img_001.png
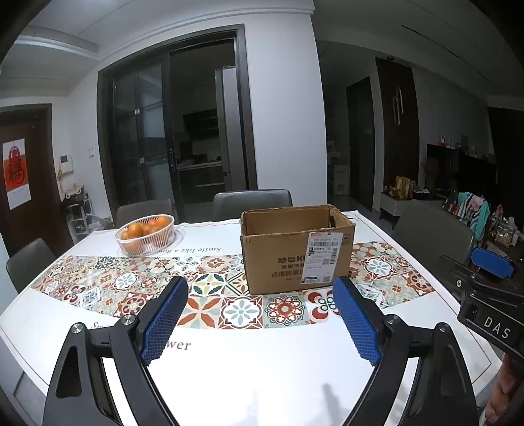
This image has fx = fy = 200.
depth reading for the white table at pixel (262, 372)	9.7 inches
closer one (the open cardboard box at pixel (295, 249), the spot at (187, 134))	the open cardboard box at pixel (295, 249)
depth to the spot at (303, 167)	63.4 inches
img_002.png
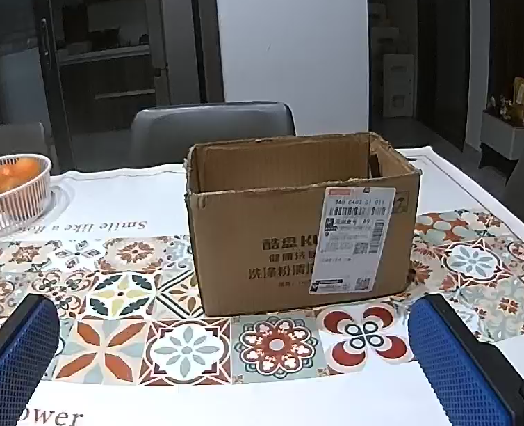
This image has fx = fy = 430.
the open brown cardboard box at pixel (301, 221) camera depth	16.1 inches
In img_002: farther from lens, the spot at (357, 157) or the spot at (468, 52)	the spot at (468, 52)
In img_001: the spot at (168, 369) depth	9.5 inches
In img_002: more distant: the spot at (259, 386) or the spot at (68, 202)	the spot at (68, 202)
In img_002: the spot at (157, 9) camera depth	65.4 inches
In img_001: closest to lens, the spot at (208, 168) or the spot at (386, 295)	the spot at (386, 295)
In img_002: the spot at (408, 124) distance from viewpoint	140.7 inches
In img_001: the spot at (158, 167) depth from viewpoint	67.2 inches
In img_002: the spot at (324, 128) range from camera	67.3 inches
